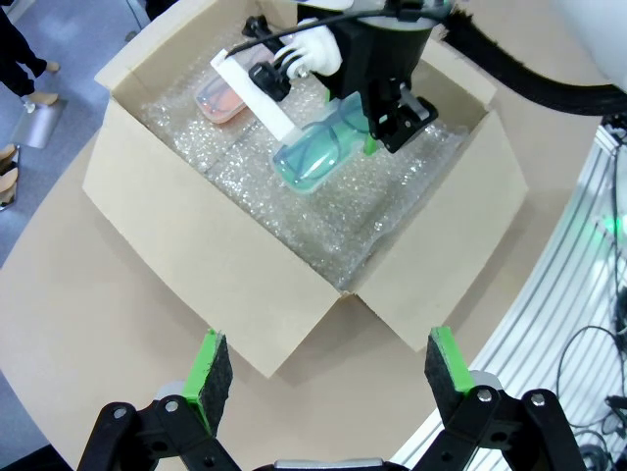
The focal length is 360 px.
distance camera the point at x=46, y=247 41.5 cm
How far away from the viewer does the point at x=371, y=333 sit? 38.9 cm
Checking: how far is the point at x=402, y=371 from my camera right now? 37.8 cm
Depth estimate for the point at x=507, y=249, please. 40.1 cm
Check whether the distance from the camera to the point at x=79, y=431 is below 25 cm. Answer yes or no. no
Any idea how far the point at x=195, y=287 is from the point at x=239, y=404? 14.9 cm
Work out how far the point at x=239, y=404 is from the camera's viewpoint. 37.5 cm
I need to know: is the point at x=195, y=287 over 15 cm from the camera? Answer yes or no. yes
